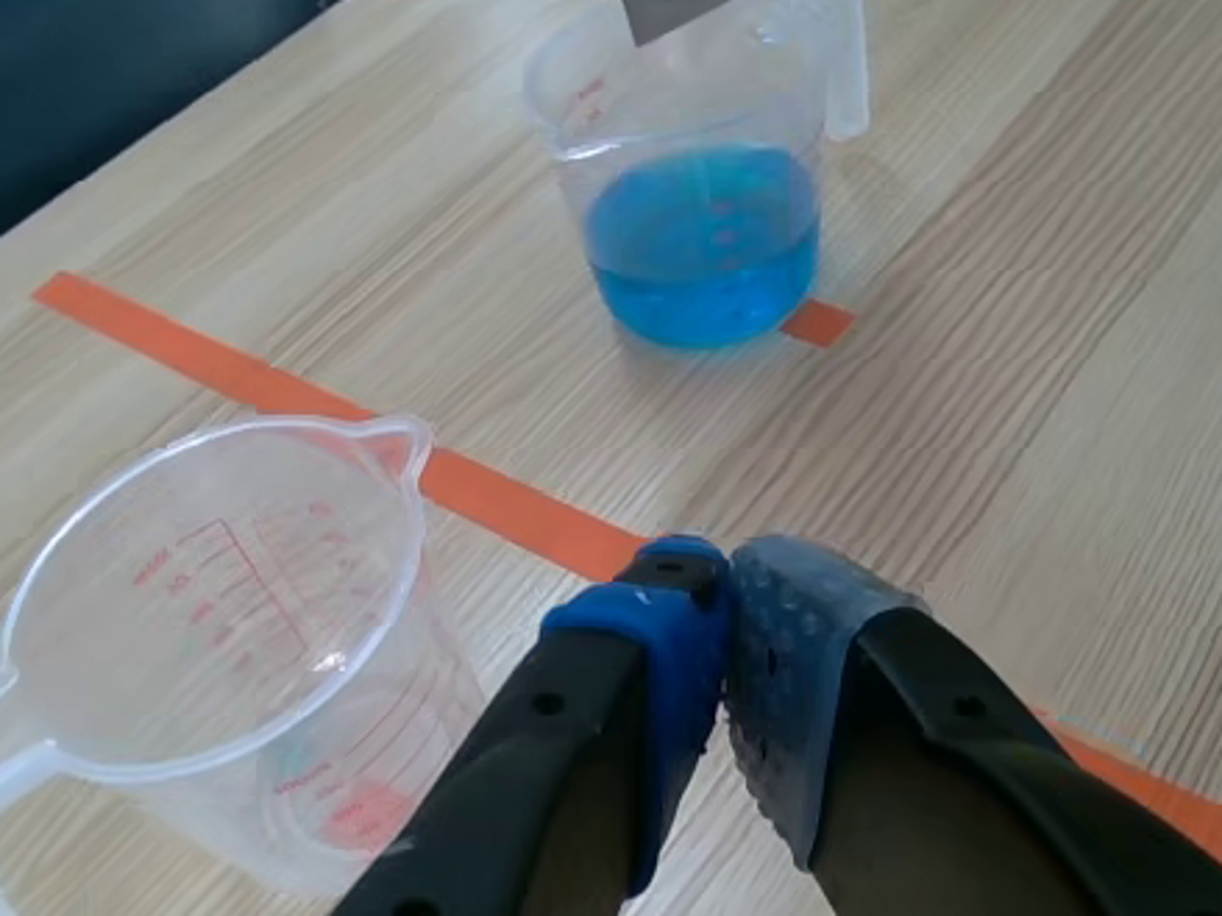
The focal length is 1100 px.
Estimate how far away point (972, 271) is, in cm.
37.2
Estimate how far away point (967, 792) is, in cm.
7.7
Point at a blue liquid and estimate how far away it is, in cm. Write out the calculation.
Position in the image: (702, 235)
Endpoints: (588, 247), (816, 247)
Size in the image = 816 - 588 = 228 px
True size ≈ 7.3 cm
Depth = focal length · true size / size in the image = 1100 · 7.3 / 228 = 35.2 cm
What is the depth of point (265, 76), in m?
0.577
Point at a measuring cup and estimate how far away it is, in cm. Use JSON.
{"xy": [226, 644], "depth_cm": 28.1}
